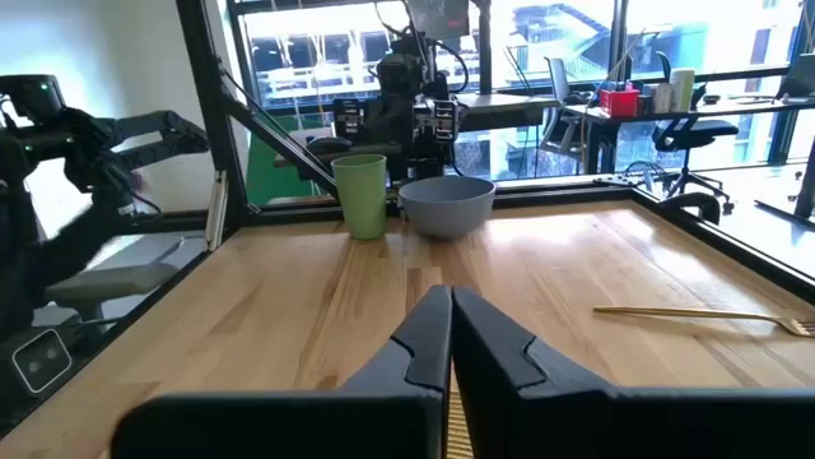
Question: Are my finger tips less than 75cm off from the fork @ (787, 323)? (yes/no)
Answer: Yes

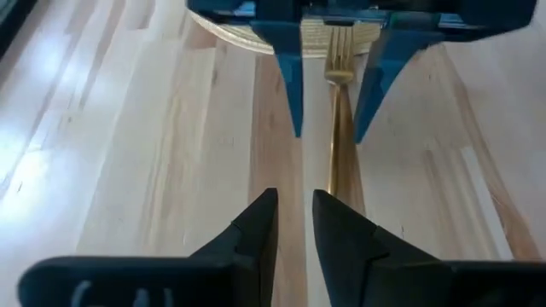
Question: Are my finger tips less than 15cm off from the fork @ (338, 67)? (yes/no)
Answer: No

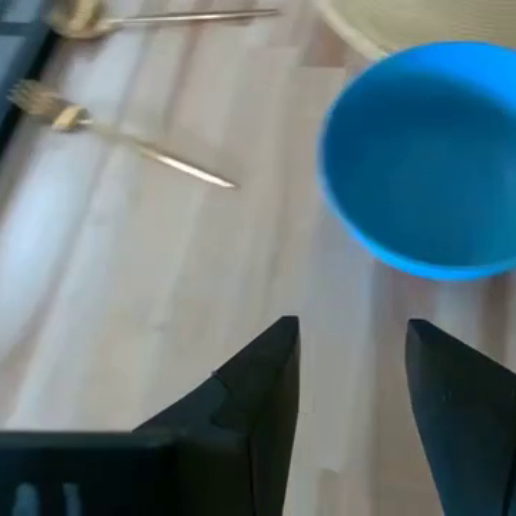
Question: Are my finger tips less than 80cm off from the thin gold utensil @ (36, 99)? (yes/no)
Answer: Yes

